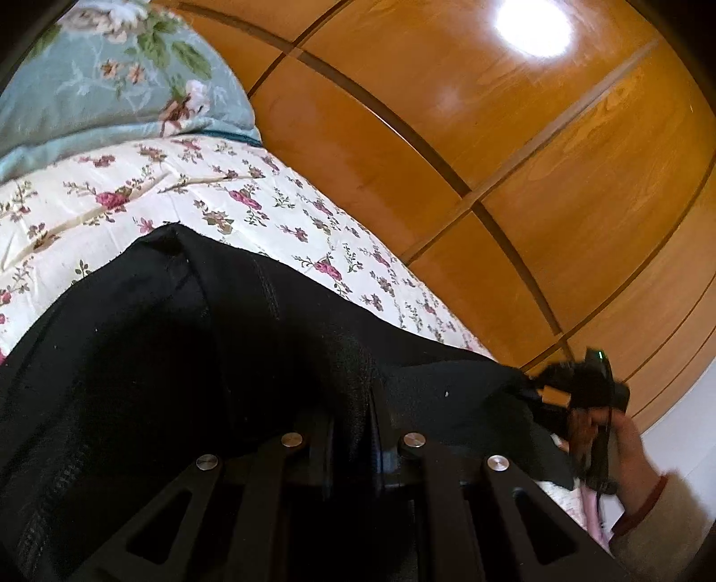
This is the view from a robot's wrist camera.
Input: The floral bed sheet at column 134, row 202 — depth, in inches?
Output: 4 inches
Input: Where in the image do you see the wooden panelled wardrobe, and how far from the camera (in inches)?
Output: column 492, row 157, 13 inches
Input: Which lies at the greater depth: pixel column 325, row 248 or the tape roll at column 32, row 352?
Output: I can't tell, because I don't see any tape roll.
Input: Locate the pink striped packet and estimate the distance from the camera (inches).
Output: No pink striped packet in view, so I can't say.
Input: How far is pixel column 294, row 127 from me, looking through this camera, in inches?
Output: 13 inches
